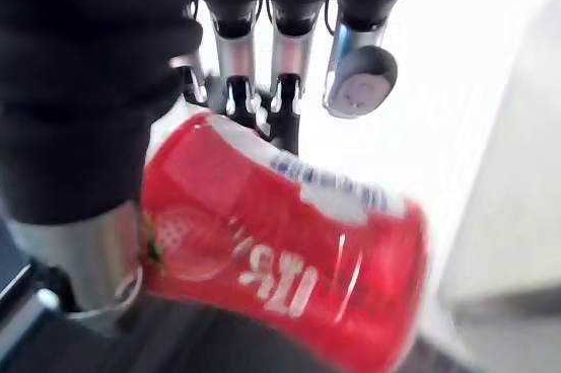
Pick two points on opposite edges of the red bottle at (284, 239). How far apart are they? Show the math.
Real size ≈ 4.9 cm
Edge pixels: (253, 316), (314, 168)
Size in the image = √((314 − 253)² + (316 − 168)²) = 160 px
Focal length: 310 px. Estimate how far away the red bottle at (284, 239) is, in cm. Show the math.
Distance from the camera = focal length × real size ÷ size in the image = 310 × 4.9 ÷ 160 = 9.5 cm
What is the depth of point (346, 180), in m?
0.104
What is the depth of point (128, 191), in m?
0.068
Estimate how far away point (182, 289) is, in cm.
8.5
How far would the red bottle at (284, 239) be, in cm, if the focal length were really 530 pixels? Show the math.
Distance from the camera = focal length × real size ÷ size in the image = 530 × 4.9 ÷ 160 = 16.2 cm
